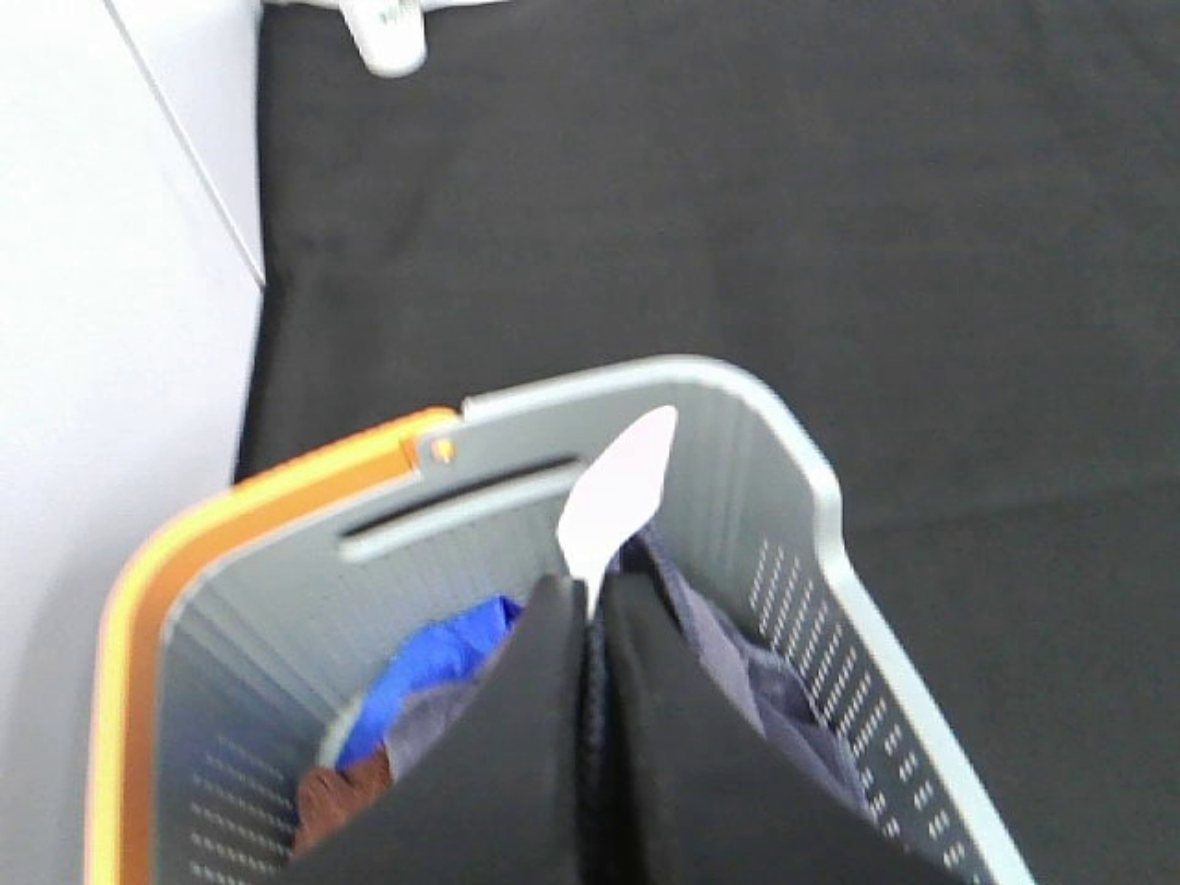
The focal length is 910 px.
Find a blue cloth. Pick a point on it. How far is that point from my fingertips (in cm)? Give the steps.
Where the fingertips would meet: pixel (585, 641), depth ≈ 12.1 cm
Blue cloth: pixel (448, 649), depth ≈ 45.3 cm
Forward = object depth - fingertip depth = 45.3 - 12.1 = 33.2 cm
Right of the fingertips ≈ -6.8 cm
Down from the fingertips ≈ 9.1 cm
Distance = sqrt(forward^2 + right^2 + down^2) = sqrt(33.2^2 + (-6.8)^2 + 9.1^2) = 35.1 cm
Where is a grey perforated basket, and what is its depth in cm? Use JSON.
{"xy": [281, 631], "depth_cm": 40.6}
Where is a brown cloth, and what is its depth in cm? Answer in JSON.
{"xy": [329, 797], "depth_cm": 39.9}
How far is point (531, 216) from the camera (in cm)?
69.2
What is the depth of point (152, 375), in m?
0.493
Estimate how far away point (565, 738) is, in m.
0.080
